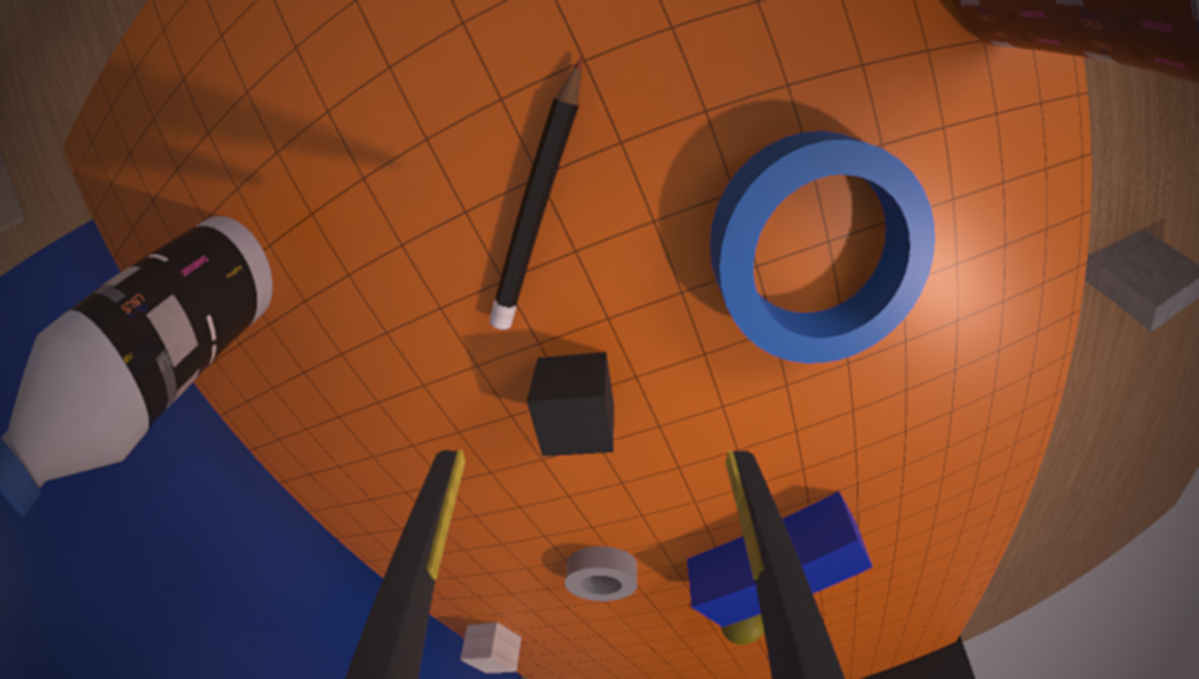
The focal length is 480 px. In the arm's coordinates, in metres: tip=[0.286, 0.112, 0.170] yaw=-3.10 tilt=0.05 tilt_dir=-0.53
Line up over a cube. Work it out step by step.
Cube: pixel (571, 405)
Where the gripper would land: (606, 264)
Error right in the picture ≈ -0.014 m
Error up in the picture ≈ -0.053 m
Picture right, in the arm's axes = (cos(yaw), sin(yaw)) = (cos(-3.10), sin(-3.10)) = (-0.999, -0.042)
Picture up, in the arm's axes = (-sin(yaw), cos(yaw)) = (0.042, -0.999)
Move = error right × picture right + error up × picture up = -0.014 × (-0.999, -0.042) + (-0.053) × (0.042, -0.999) = (0.012, 0.054) m
Target = tip + move = (0.286, 0.112) + (0.012, 0.054) = (0.298, 0.166) m
Distance to move = √(0.012² + 0.054²) = 0.055 m
Already lined up (within 0.02 m)? 0.055 ≥ 0.02, so no
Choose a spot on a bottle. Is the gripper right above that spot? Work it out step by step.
Bottle: pixel (130, 354)
Where the gripper would land: (606, 264)
Error right in the picture ≈ -0.188 m
Error up in the picture ≈ 0.012 m (measured in the arm's xy plane; from this camera angle, the point appears below the landing spot)
Picture right, in the arm's axes = (cos(yaw), sin(yaw)) = (cos(-3.10), sin(-3.10)) = (-0.999, -0.042)
Picture up, in the arm's axes = (-sin(yaw), cos(yaw)) = (0.042, -0.999)
Move = error right × picture right + error up × picture up = -0.188 × (-0.999, -0.042) + 0.012 × (0.042, -0.999) = (0.188, -0.004) m
Target = tip + move = (0.286, 0.112) + (0.188, -0.004) = (0.474, 0.108) m
Distance to move = √(0.188² + (-0.004)²) = 0.188 m
Lined up (within 0.02 m)? 0.188 ≥ 0.02, so no
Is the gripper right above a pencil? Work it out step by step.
Pencil: pixel (536, 198)
Where the gripper would land: (606, 264)
Error right in the picture ≈ -0.029 m
Error up in the picture ≈ 0.033 m
Picture right, in the arm's axes = (cos(yaw), sin(yaw)) = (cos(-3.10), sin(-3.10)) = (-0.999, -0.042)
Picture up, in the arm's axes = (-sin(yaw), cos(yaw)) = (0.042, -0.999)
Move = error right × picture right + error up × picture up = -0.029 × (-0.999, -0.042) + 0.033 × (0.042, -0.999) = (0.030, -0.032) m
Target = tip + move = (0.286, 0.112) + (0.030, -0.032) = (0.316, 0.080) m
Distance to move = √(0.030² + (-0.032)²) = 0.044 m
Lined up (within 0.02 m)? 0.044 ≥ 0.02, so no
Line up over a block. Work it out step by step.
Block: pixel (816, 549)
Where the gripper would land: (606, 264)
Error right in the picture ≈ 0.145 m
Error up in the picture ≈ -0.179 m
Picture right, in the arm's axes = (cos(yaw), sin(yaw)) = (cos(-3.10), sin(-3.10)) = (-0.999, -0.042)
Picture up, in the arm's axes = (-sin(yaw), cos(yaw)) = (0.042, -0.999)
Move = error right × picture right + error up × picture up = 0.145 × (-0.999, -0.042) + (-0.179) × (0.042, -0.999) = (-0.152, 0.173) m
Target = tip + move = (0.286, 0.112) + (-0.152, 0.173) = (0.134, 0.285) m
Distance to move = √((-0.152)² + 0.173²) = 0.230 m
Already lined up (within 0.02 m)? 0.230 ≥ 0.02, so no
